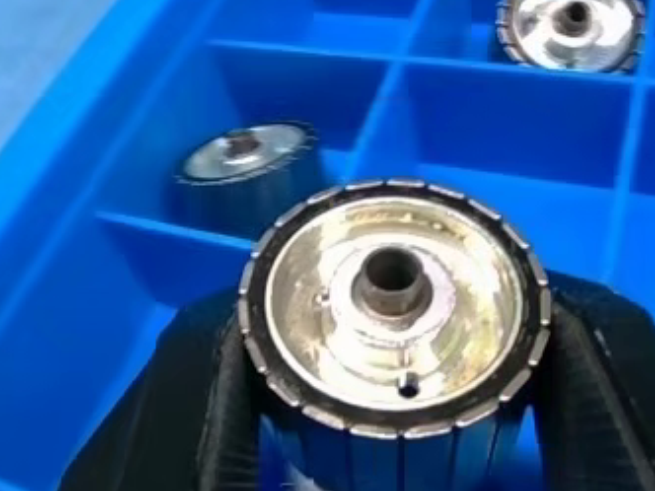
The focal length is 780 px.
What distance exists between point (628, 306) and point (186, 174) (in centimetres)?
11.6

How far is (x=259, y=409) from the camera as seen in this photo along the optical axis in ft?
0.310

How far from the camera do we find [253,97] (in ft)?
0.647

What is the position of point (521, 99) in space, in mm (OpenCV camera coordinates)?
(45, -34, 177)

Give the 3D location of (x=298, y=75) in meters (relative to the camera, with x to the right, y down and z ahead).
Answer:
(-0.007, -0.042, 0.190)

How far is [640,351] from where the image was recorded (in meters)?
0.078

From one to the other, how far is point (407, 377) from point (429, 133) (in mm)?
116

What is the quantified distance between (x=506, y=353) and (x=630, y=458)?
0.067ft

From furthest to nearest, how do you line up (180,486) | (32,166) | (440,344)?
(32,166)
(440,344)
(180,486)

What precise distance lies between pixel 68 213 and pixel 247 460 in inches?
3.25

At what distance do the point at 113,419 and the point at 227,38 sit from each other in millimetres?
137

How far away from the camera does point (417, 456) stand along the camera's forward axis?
0.276 feet

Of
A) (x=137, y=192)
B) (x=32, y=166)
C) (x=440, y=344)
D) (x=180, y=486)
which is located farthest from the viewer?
(x=137, y=192)

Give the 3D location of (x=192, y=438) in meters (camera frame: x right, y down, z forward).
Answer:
(-0.012, 0.017, 0.071)

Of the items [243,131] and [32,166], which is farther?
[243,131]

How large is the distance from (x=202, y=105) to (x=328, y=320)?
109mm

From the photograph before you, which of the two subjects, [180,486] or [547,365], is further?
[547,365]

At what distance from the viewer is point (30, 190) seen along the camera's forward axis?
141mm

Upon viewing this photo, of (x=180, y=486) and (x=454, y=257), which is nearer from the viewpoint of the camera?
(x=180, y=486)

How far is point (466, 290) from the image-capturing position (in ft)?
0.302

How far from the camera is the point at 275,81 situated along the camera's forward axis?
0.193 m

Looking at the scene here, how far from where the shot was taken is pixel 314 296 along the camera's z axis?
93 mm

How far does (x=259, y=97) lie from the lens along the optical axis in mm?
197
